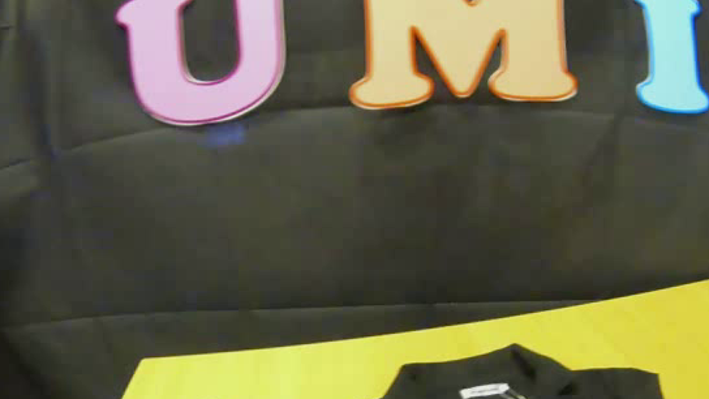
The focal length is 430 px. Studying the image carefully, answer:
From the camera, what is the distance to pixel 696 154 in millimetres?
534

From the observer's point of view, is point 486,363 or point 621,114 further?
point 621,114

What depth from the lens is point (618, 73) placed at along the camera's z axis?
1.708ft

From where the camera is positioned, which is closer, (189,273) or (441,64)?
(441,64)

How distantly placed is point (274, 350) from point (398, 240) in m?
0.260

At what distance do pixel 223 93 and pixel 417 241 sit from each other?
0.391m

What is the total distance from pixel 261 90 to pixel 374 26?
0.614 ft

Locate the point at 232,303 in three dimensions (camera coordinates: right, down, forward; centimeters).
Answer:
(-20.8, 18.7, 64.9)

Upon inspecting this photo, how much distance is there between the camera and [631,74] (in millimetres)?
518

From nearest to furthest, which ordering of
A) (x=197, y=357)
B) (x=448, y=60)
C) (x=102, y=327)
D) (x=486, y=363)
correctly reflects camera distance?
(x=486, y=363) < (x=197, y=357) < (x=448, y=60) < (x=102, y=327)

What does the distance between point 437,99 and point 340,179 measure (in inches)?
7.42

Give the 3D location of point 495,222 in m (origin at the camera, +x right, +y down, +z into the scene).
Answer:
(0.213, 0.034, 0.600)

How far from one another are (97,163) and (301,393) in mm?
543

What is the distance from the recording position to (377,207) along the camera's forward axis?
23.97 inches

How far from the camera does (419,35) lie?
532 mm

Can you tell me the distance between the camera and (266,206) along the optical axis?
24.33 inches

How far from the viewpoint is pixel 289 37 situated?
54.9 centimetres

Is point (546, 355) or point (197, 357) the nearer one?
point (546, 355)

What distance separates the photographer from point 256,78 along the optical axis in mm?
572

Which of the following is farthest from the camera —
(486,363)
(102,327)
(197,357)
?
(102,327)

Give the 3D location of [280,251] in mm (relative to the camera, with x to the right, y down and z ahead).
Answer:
(-116, 88, 632)

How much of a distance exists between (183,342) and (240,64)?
0.532m

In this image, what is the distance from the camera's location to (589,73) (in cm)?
52.7
